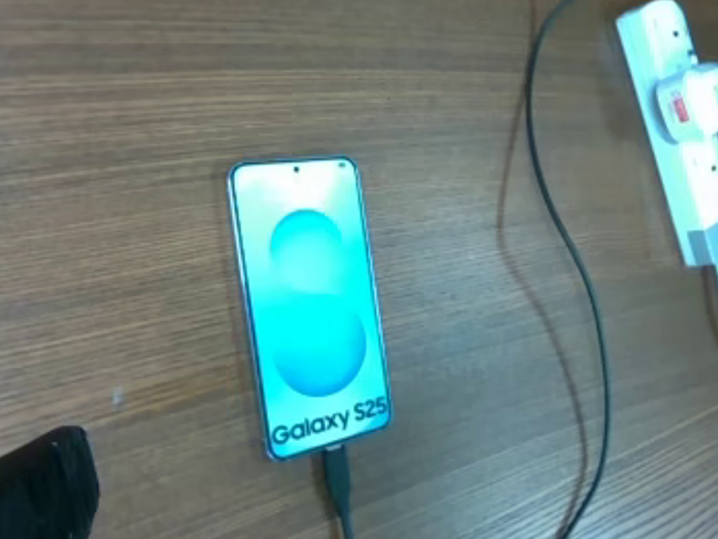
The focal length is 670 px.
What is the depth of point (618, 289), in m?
0.476
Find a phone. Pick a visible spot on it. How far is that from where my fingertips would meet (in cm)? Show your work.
Where the fingertips would meet: pixel (418, 462), depth ≈ 9.5 cm
Phone: pixel (297, 200), depth ≈ 33.6 cm
Forward = object depth - fingertip depth = 33.6 - 9.5 = 24.1 cm
Right of the fingertips ≈ -6.3 cm
Down from the fingertips ≈ -4.7 cm
Total distance = √(forward² + right² + down²) = √(24.1² + (-6.3)² + (-4.7)²) = 25.3 cm
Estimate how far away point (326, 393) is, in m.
0.334
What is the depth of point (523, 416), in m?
0.415
